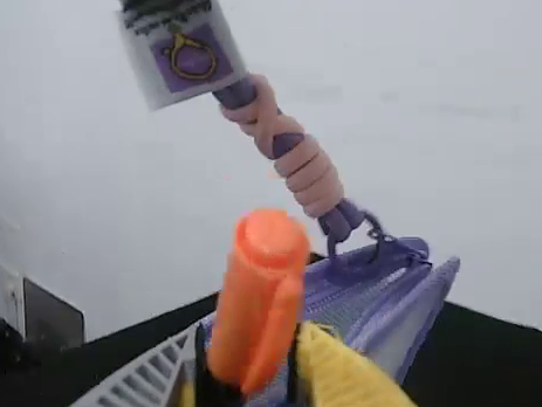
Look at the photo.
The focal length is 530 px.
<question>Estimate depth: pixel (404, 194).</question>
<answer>about 68.5 cm</answer>
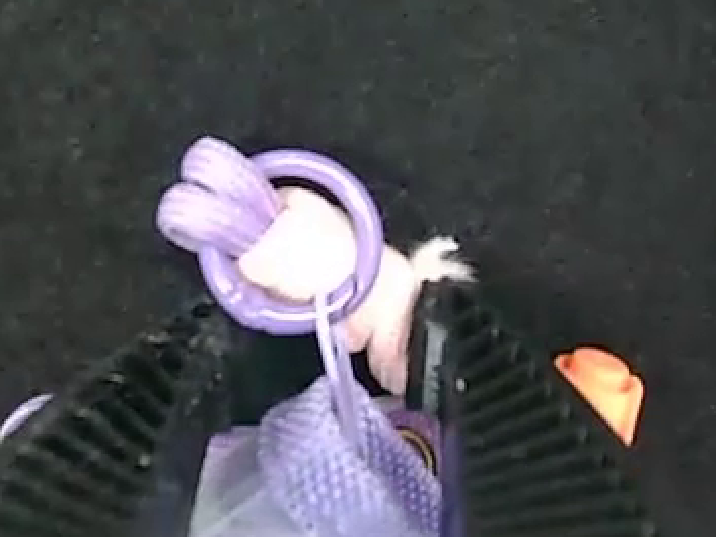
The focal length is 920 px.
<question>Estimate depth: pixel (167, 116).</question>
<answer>about 13.8 cm</answer>
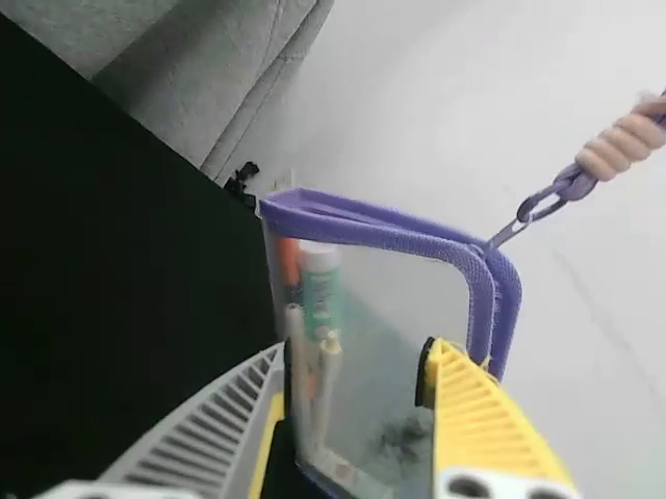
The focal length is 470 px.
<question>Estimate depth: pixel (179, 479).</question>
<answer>about 8.2 cm</answer>
